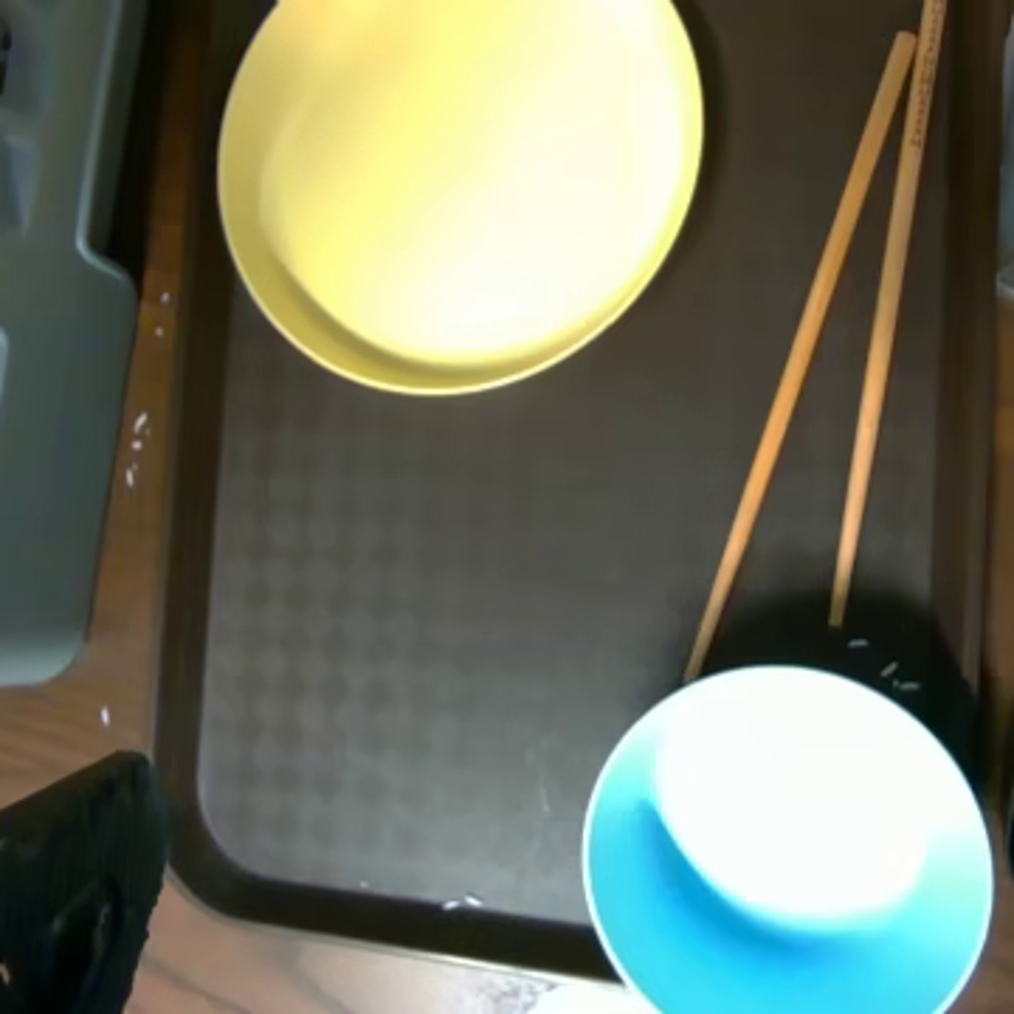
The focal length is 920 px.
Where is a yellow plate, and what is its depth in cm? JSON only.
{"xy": [457, 150], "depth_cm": 34.8}
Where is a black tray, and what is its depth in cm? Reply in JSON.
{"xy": [446, 550], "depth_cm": 34.4}
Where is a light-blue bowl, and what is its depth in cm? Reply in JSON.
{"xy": [708, 959], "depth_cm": 29.5}
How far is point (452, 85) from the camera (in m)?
0.35
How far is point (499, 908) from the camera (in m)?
0.33
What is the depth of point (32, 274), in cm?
32.8
